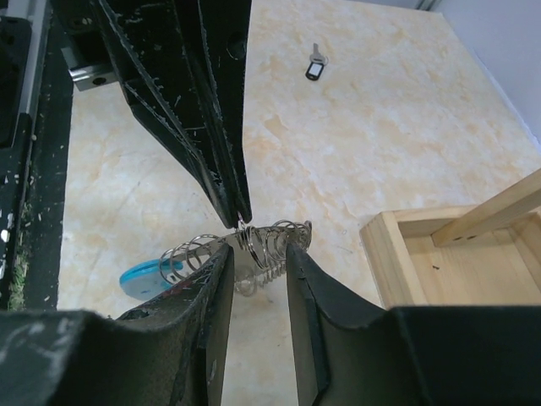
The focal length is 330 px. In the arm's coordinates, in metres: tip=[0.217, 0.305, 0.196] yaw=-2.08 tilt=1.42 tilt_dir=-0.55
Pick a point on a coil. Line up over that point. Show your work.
Coil: at (275, 239)
Going straight down, the gripper lands at: (250, 269)
Error right in the picture ~ 0.013 m
Error up in the picture ~ 0.018 m
Picture right, in the arm's axes = (cos(yaw), sin(yaw)) = (cos(-2.08), sin(-2.08)) = (-0.487, -0.873)
Picture up, in the arm's axes = (-sin(yaw), cos(yaw)) = (0.873, -0.487)
Move = error right * picture right + error up * picture up = 0.013 * (-0.487, -0.873) + 0.018 * (0.873, -0.487) = (0.009, -0.020) m
Target = tip + move = (0.217, 0.305) + (0.009, -0.020) = (0.226, 0.285) m
Distance to move = sqrt(0.009**2 + (-0.020)**2) = 0.022 m
Lined up already (within 0.02 m)? 0.022 >= 0.02, so no
